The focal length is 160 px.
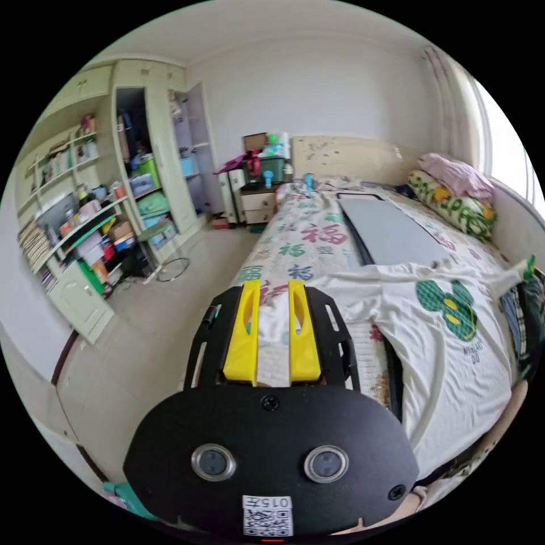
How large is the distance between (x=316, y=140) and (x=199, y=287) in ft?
9.666

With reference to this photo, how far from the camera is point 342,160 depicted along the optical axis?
7.153 ft

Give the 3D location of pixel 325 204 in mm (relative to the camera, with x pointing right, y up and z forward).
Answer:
(562, 816, 1594)

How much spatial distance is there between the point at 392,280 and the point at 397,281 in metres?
0.027

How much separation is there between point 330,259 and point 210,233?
8.992 feet

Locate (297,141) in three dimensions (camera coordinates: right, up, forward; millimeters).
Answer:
(402, 2354, 2135)

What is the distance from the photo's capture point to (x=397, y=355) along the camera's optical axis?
0.390m

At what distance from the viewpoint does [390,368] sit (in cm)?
37.3

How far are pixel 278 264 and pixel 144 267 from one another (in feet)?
7.919

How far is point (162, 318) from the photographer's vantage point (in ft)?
4.825

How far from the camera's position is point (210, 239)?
272.0cm

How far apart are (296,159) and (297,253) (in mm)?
2422

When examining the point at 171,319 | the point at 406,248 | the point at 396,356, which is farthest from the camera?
the point at 171,319

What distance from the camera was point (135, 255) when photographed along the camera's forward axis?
6.133ft

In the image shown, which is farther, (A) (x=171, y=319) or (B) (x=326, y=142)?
(B) (x=326, y=142)

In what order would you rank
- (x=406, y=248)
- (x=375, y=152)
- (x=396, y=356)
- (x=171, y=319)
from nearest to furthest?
1. (x=396, y=356)
2. (x=406, y=248)
3. (x=171, y=319)
4. (x=375, y=152)

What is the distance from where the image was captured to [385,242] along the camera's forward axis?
2.808ft

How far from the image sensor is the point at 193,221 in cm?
293.6

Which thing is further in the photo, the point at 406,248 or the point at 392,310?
the point at 406,248

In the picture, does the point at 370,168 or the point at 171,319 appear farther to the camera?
the point at 370,168

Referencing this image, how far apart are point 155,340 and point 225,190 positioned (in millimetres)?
2527

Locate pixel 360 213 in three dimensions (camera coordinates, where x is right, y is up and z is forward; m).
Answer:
(0.786, 0.593, 1.259)

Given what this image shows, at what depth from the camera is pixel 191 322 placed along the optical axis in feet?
4.614
